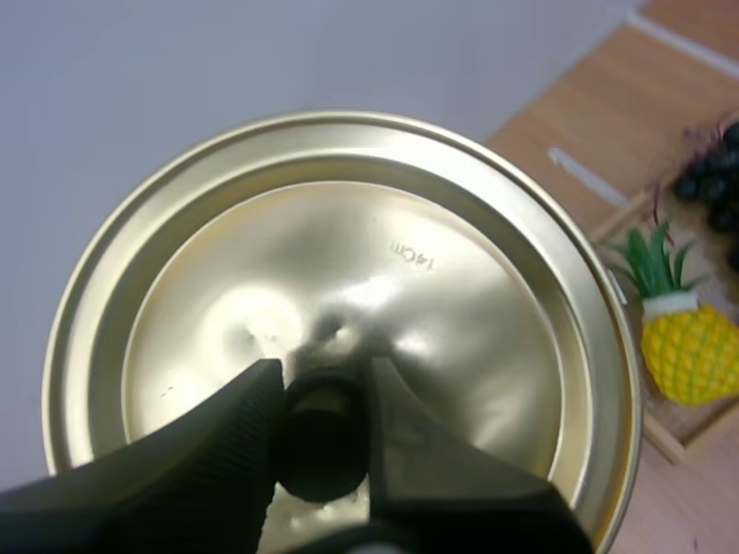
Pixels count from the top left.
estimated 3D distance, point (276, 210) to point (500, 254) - 8 cm
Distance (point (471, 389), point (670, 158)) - 37 cm
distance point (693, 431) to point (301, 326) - 31 cm
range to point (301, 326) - 15 cm
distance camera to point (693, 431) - 31 cm
